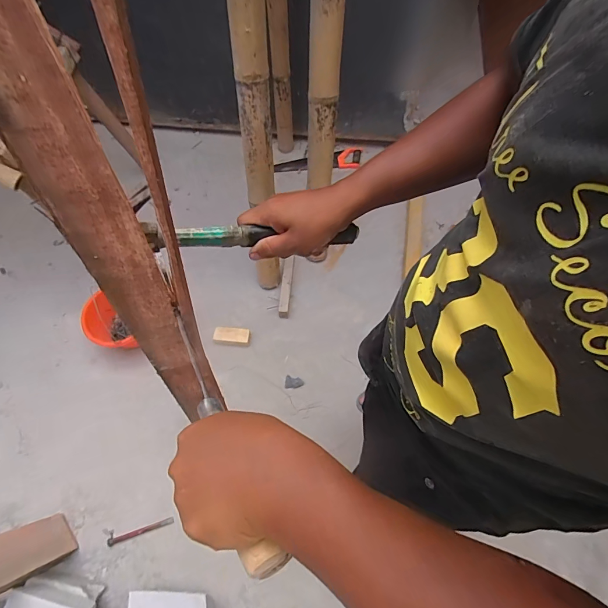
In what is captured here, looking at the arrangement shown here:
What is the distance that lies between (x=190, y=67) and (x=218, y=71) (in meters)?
0.143

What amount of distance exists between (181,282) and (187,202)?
1.451 m

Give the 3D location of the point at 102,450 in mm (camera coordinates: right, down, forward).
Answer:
(-661, 481, 1196)

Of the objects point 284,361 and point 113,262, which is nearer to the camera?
point 113,262

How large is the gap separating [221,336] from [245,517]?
1.167 m

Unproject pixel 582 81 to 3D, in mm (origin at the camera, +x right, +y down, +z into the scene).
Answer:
(138, -110, 181)

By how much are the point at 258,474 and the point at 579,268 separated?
201mm

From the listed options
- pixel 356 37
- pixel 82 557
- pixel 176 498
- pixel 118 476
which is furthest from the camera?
pixel 356 37

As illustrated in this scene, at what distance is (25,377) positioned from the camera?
4.269 feet

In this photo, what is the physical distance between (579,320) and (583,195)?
61 millimetres

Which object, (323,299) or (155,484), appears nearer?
(155,484)

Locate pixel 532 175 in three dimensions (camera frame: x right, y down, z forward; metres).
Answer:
(0.127, -0.072, 0.202)

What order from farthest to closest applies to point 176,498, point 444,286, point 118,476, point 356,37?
point 356,37 > point 118,476 > point 444,286 > point 176,498

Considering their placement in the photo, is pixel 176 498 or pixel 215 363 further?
pixel 215 363

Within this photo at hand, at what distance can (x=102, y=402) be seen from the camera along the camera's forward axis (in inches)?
49.31

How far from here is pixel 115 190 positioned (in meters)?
0.252

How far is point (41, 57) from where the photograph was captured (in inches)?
7.35

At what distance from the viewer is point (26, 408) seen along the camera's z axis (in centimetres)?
123.2

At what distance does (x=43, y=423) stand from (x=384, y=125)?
187.7 centimetres

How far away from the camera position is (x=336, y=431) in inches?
48.25

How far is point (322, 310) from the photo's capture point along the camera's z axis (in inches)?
56.58

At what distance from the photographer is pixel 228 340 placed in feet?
4.450

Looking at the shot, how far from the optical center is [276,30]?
4.382 feet
